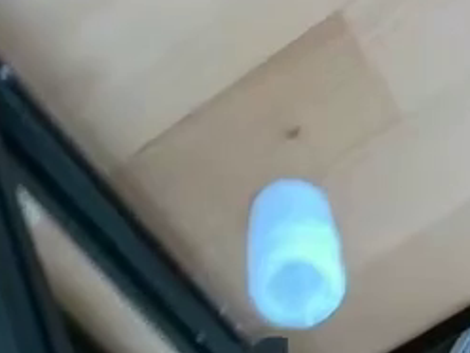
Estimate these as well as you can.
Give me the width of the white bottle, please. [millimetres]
The white bottle has a width of 32 mm.
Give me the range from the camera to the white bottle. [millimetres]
In this image, the depth of the white bottle is roughly 202 mm.
